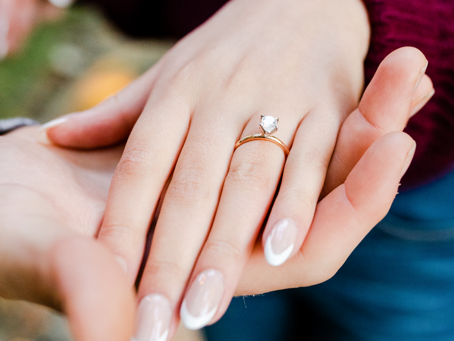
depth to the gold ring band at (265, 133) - 9.7 inches
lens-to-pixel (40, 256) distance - 8.1 inches
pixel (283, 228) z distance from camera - 8.8 inches
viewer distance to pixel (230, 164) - 9.7 inches
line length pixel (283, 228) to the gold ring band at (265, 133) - 1.5 inches
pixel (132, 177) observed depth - 9.6 inches
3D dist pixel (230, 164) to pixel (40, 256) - 2.9 inches
